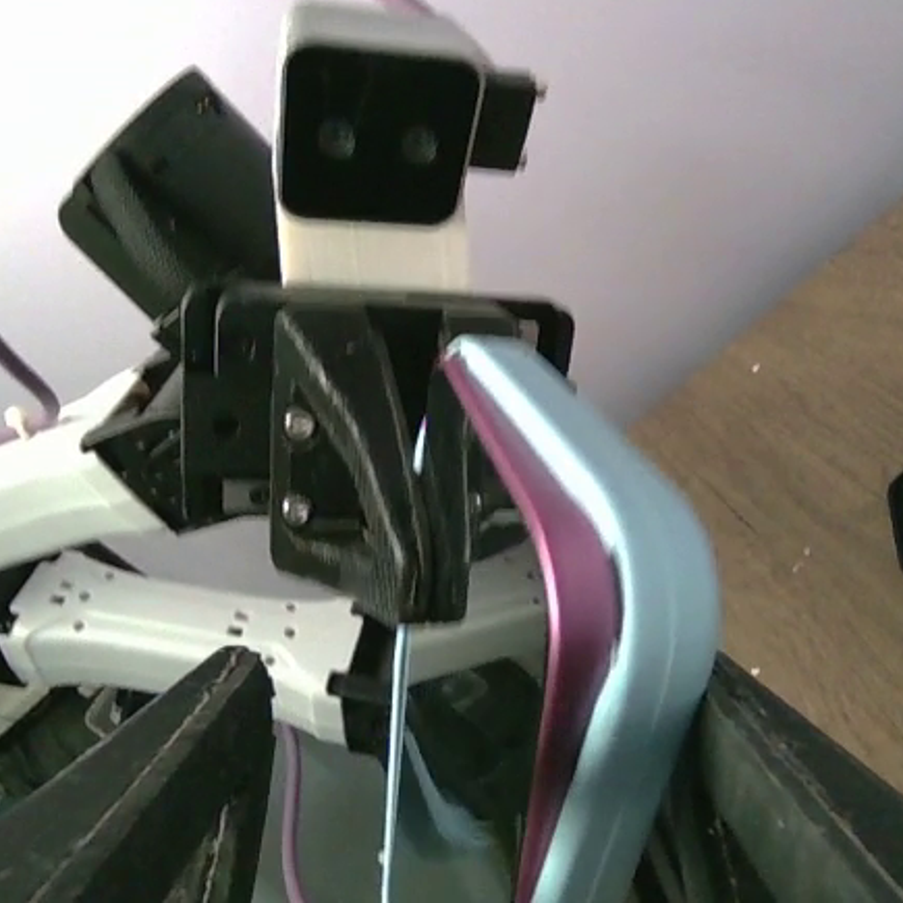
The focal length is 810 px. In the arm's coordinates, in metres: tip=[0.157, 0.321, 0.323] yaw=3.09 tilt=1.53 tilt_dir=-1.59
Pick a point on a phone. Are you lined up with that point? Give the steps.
Phone: pixel (619, 540)
Going straight down, the gripper lands: below the image
Offset right in the image ≈ 0.028 m
Offset up in the image ≈ -0.005 m (as if seen from straight overhead; perspective puts the point's pixel above the landing spot)
Image right, in the arm's axes = (cos(yaw), sin(yaw)) = (cos(3.09), sin(3.09)) = (-0.999, 0.052)
Image up, in the arm's axes = (-sin(yaw), cos(yaw)) = (-0.052, -0.999)
Move = offset right * image right + offset up * image up = 0.028 * (-0.999, 0.052) + (-0.005) * (-0.052, -0.999) = (-0.028, 0.006) m
Target = tip + move = (0.157, 0.321) + (-0.028, 0.006) = (0.129, 0.327) m
Distance to move = sqrt((-0.028)^2 + 0.006^2) = 0.029 m
Lined up (within 0.02 m)? 0.029 >= 0.02, so no
